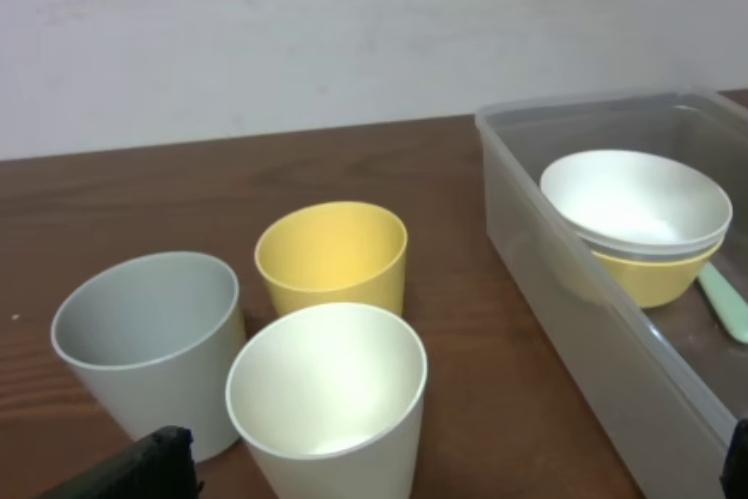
Query: If the robot exchanged the positions of the pale green utensil at (740, 320) and the yellow cup at (333, 246), would the yellow cup at (333, 246) appear on the left or right of the pale green utensil at (740, 320)?
1: right
2: left
Result: 1
Query: Wedging a spacer between the pale green utensil at (740, 320) and the yellow cup at (333, 246), should it be placed just right or left of the yellow cup at (333, 246) in the image?
1: left
2: right
Result: 2
